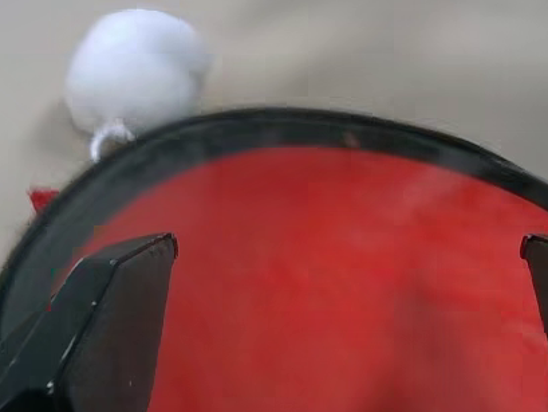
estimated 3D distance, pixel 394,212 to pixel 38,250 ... 12 cm.
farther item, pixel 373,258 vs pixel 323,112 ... Pixel 323,112.
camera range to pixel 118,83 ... 22 cm.
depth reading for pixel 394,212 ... 18 cm.
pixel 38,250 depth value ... 17 cm.
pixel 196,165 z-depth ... 20 cm.
